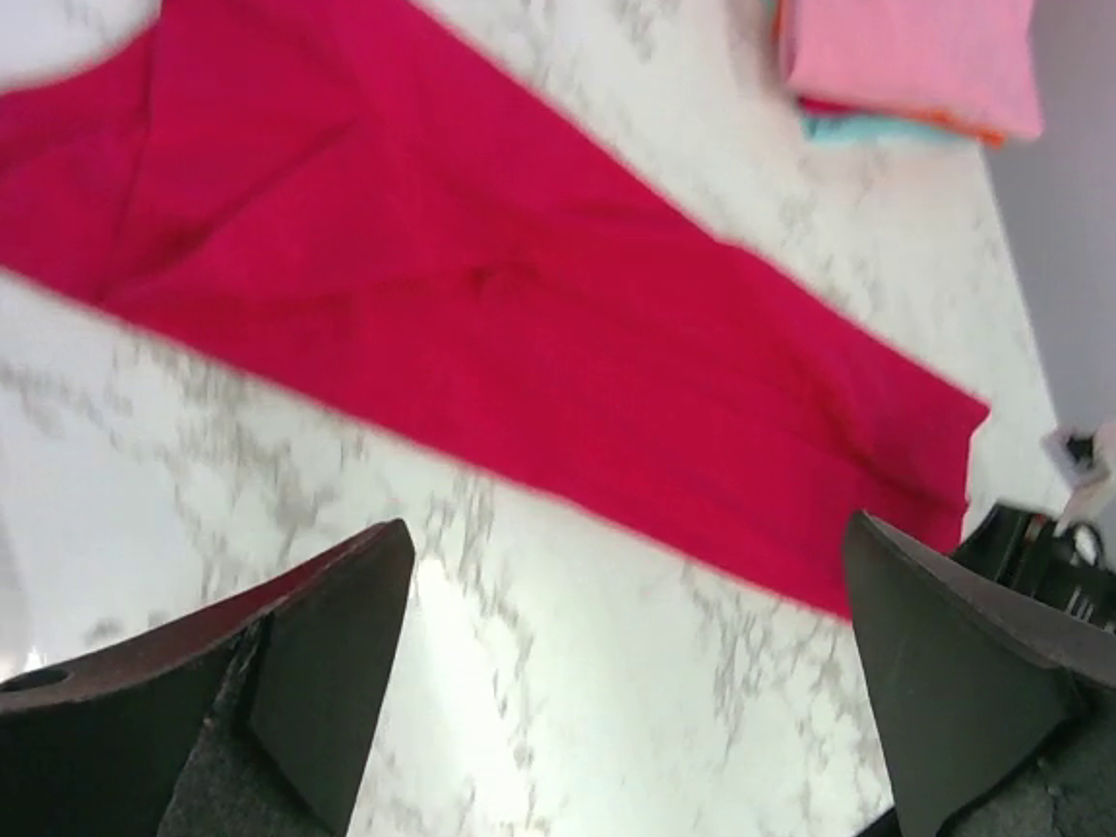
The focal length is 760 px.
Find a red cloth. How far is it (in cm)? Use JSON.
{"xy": [299, 185], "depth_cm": 37.7}
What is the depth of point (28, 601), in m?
0.317
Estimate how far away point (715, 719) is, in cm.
48.6
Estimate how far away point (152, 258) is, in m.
0.348
